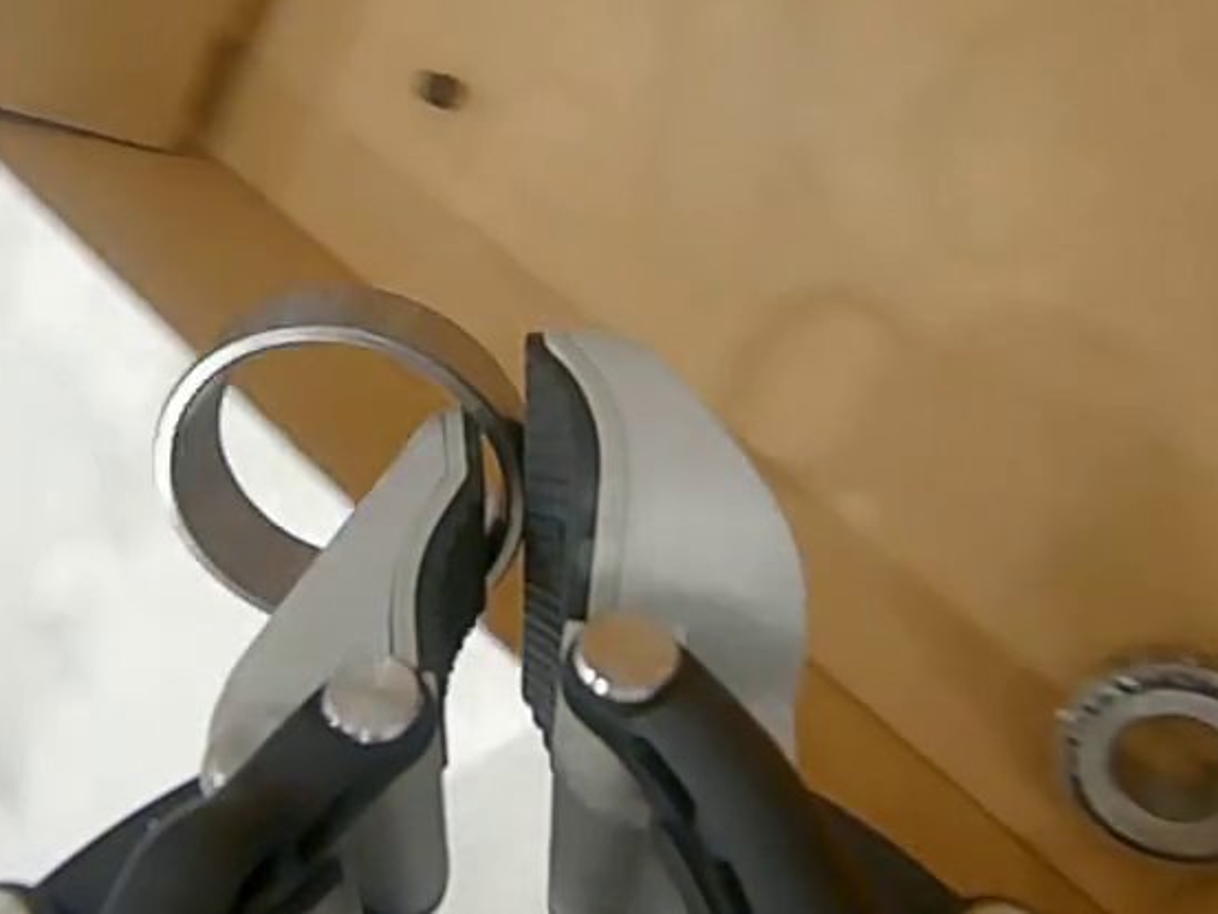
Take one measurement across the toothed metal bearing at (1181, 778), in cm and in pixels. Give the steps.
True span ≈ 3.7 cm
Edges: (1181, 661), (1181, 864)
Span in pixels = 864 - 661 = 203 px
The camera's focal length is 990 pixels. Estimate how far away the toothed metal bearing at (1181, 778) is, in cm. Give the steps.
Depth = focal length · true span / span in pixels = 990 · 3.7 / 203 = 18.0 cm
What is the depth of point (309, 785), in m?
0.077
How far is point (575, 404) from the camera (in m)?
0.110
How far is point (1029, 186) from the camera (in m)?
0.185
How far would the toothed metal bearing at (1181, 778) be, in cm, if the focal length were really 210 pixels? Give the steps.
Depth = focal length · true span / span in pixels = 210 · 3.7 / 203 = 3.8 cm
